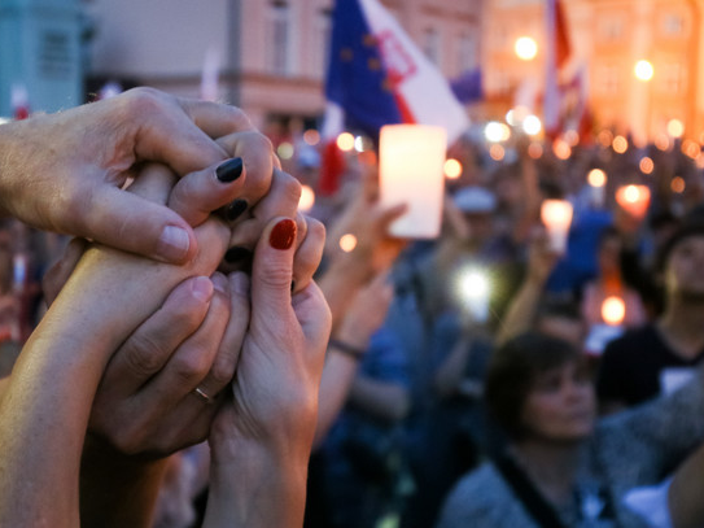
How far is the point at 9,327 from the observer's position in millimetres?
3134

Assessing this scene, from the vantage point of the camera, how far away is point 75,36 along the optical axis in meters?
16.9

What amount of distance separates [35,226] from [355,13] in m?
3.63

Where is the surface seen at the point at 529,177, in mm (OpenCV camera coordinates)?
(1475, -721, 6627)

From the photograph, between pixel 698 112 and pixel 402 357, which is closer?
pixel 402 357

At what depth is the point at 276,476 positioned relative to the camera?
1108 mm

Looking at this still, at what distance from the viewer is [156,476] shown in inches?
49.5

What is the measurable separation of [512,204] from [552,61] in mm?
1317

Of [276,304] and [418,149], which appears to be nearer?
[276,304]

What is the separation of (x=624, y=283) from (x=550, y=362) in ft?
10.8

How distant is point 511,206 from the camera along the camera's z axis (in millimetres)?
7280

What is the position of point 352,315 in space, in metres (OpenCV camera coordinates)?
(0.00, 0.17, 2.64)

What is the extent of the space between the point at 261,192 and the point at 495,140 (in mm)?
19921

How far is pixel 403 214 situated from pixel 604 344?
1.57 metres

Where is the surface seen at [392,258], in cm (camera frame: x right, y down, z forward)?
(14, -2, 273)

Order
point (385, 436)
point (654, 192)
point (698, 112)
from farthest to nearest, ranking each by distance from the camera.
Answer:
point (698, 112)
point (654, 192)
point (385, 436)

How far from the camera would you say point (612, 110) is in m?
47.3

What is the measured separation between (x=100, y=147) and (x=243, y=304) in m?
0.29

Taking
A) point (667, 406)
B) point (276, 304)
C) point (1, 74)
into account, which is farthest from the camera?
point (1, 74)

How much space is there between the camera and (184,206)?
3.60 ft

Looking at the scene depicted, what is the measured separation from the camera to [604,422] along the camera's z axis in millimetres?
2653

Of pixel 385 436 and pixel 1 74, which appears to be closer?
pixel 385 436

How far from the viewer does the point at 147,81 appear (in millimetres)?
21919
